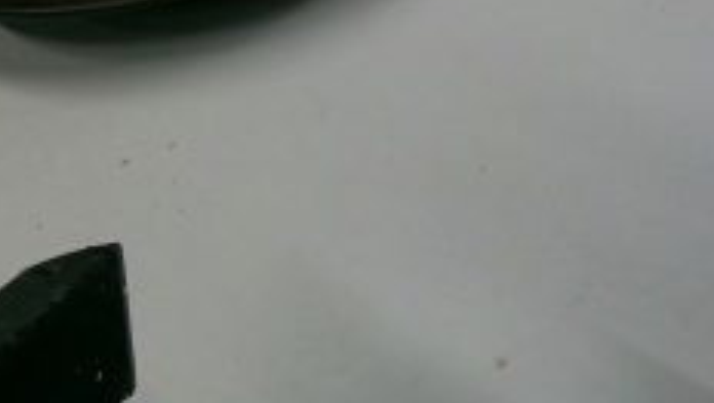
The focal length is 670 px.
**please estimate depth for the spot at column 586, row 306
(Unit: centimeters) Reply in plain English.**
The distance between the camera and the spot at column 586, row 306 comes out to 12.7cm.

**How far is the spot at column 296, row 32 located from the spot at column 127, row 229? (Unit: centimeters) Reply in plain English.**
A straight line from the spot at column 296, row 32 to the spot at column 127, row 229 would be 7.4cm long.

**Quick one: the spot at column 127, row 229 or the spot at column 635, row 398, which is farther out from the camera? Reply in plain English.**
From the camera's viewpoint, the farther of the spot at column 635, row 398 and the spot at column 127, row 229 is the spot at column 127, row 229.

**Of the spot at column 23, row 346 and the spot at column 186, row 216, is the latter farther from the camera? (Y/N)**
Y

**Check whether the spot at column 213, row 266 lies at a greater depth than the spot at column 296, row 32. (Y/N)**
N

